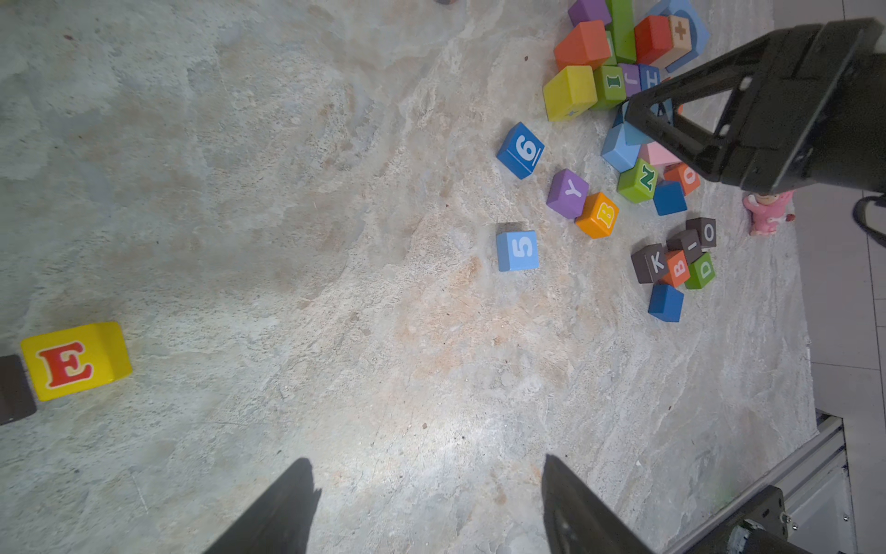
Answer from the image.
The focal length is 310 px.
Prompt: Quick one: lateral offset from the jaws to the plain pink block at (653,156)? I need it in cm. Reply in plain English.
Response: About 22.7 cm right, I think.

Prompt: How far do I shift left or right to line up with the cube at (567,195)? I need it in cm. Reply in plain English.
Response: About 12.0 cm right.

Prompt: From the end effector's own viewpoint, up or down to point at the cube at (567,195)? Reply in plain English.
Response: Up, in its own frame.

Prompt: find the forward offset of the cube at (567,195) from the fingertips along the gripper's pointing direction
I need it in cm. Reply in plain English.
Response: Roughly 21.6 cm ahead of the tips.

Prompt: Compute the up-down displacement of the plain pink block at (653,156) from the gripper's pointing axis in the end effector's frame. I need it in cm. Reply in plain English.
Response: Shift 6.0 cm up to line up.

